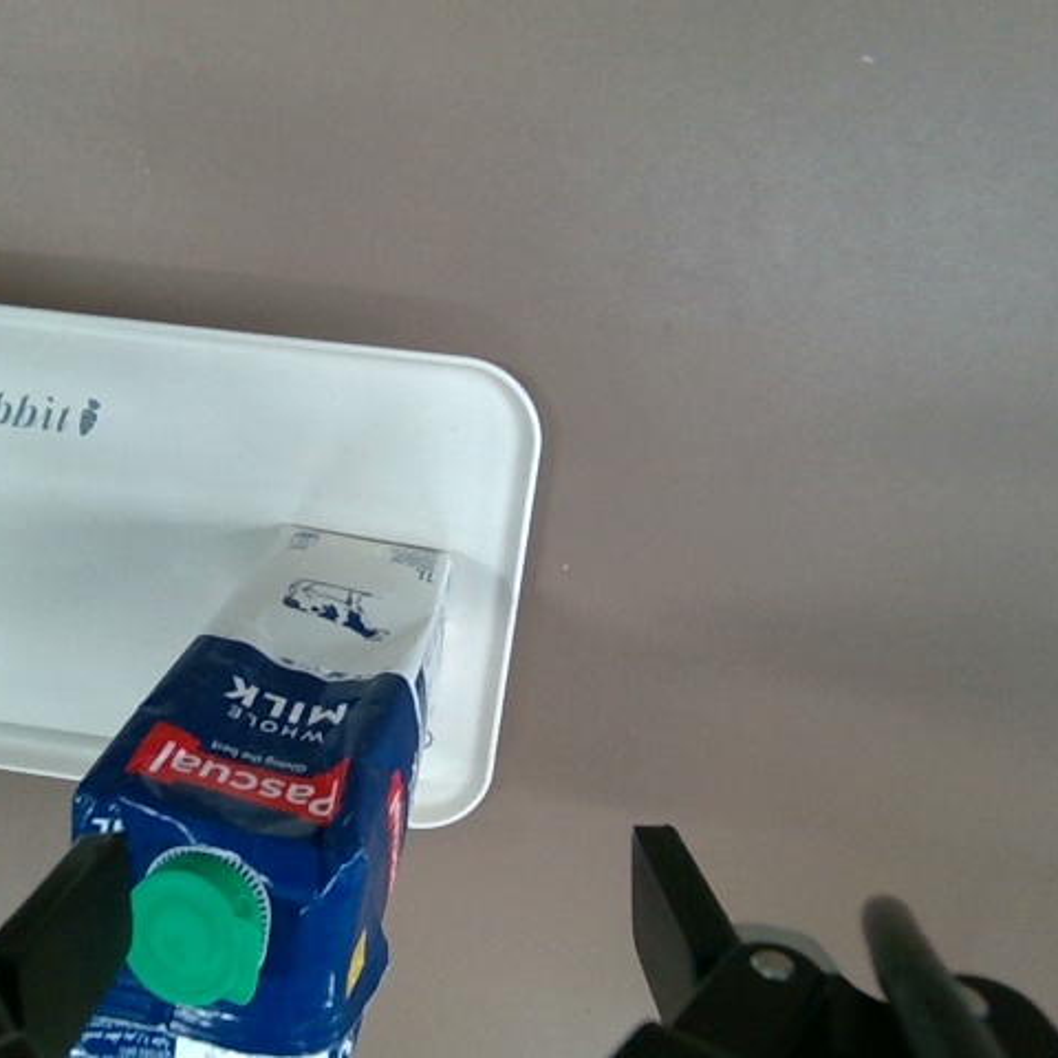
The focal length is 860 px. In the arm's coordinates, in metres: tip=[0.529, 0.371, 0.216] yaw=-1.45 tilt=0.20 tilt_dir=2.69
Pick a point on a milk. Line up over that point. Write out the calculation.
Milk: at (276, 838)
Spot straight below the gripper: (458, 535)
Gap right in the image ≈ -0.028 m
Gap up in the image ≈ -0.018 m
Image right, in the arm's axes = (cos(yaw), sin(yaw)) = (cos(-1.45), sin(-1.45)) = (0.121, -0.993)
Image up, in the arm's axes = (-sin(yaw), cos(yaw)) = (0.993, 0.121)
Move = gap right · image right + gap up · image up = -0.028 · (0.121, -0.993) + (-0.018) · (0.993, 0.121) = (-0.021, 0.026) m
New position = tip + move = (0.529, 0.371) + (-0.021, 0.026) = (0.508, 0.397) m
Distance to move = √((-0.021)² + 0.026²) = 0.033 m
Lined up to begin with (within 0.02 m)? 0.033 ≥ 0.02, so no
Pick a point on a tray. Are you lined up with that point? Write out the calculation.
Tray: at (56, 571)
Spot straight below the gripper: (458, 535)
Gap right in the image ≈ -0.184 m
Gap up in the image ≈ -0.018 m
Image right, in the arm's axes = (cos(yaw), sin(yaw)) = (cos(-1.45), sin(-1.45)) = (0.121, -0.993)
Image up, in the arm's axes = (-sin(yaw), cos(yaw)) = (0.993, 0.121)
Move = gap right · image right + gap up · image up = -0.184 · (0.121, -0.993) + (-0.018) · (0.993, 0.121) = (-0.040, 0.181) m
New position = tip + move = (0.529, 0.371) + (-0.040, 0.181) = (0.489, 0.552) m
Distance to move = √((-0.040)² + 0.181²) = 0.185 m
Lined up (within 0.02 m)? 0.185 ≥ 0.02, so no
